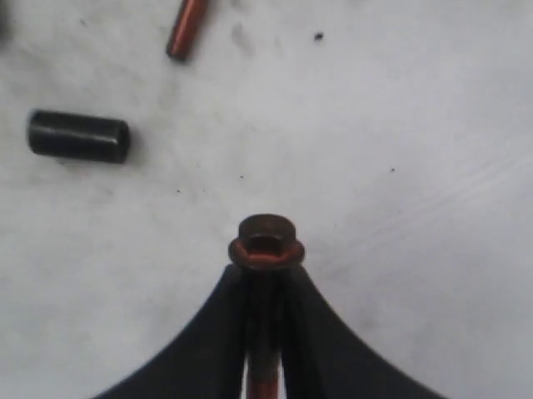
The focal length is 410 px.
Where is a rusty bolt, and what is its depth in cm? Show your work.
Location: (265, 245)
Edge pixels: (231, 242), (299, 242)
Size in the image = 299 - 231 = 68 px
Physical size ≈ 1.9 cm
Depth = focal length × physical size / size in the image = 410 × 1.9 / 68 = 11.5 cm
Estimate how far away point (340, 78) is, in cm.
18.1
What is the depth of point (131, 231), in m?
0.187
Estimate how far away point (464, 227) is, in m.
0.199
